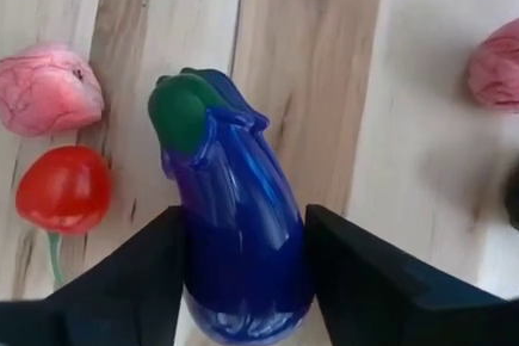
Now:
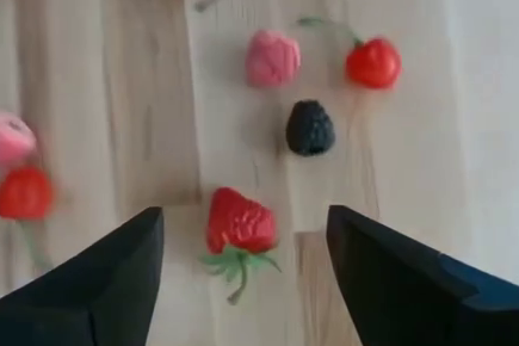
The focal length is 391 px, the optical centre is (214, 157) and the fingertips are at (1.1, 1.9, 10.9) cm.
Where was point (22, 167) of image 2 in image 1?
[72, 141]
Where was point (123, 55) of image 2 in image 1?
[269, 2]
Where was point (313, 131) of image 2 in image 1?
out of view
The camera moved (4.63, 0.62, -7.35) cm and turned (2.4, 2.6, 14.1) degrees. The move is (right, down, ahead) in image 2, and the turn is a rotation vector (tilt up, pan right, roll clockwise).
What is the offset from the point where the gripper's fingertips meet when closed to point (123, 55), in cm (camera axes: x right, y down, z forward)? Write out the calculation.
Same point in image 1: (269, 2)
Lens distortion: small
Corrected for the turn = (269, 2) rotated by (-2.4, -2.6, -14.1) degrees = (214, 15)
Disparity in x = 214 - 123 = 91 px
Pixels from centre = 214 - 214 = 0 px
Depth = (focal length * move right - pixels from centre * move ahead) / disparity = (391 * 4.63 - 0 * (-7.35)) / 91 = (1810.33 - 0) / 91 = 1810.33 / 91 = 19.9 cm
Right of the camera = (x - centre x) * depth / focal length = (123 - 214) * 19.9 / 391 = -4.6 cm
Down from the camera = (y - centre y) * depth / focal length = (55 - 157) * 19.9 / 391 = -5.2 cm
Offset = (right, down, depth) - fingertips = (-4.6, -5.2, 19.9) - (1.1, 1.9, 10.9) = (-5.7, -7.1, 9.0) cm
Between the fingers? no
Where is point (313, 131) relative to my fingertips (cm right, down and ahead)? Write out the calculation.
Same point in image 1: out of view, so can't triangulate
Depth: about 17.8 cm
Right of the camera = (x - centre x) * depth / focal length = (313 - 214) * 17.8 / 391 = 4.5 cm
Down from the camera = (y - centre y) * depth / focal length = (131 - 157) * 17.8 / 391 = -1.2 cm
Offset = (right, down, depth) - fingertips = (4.5, -1.2, 17.8) - (1.1, 1.9, 10.9) = (3.4, -3.1, 6.9) cm
Between the fingers? no
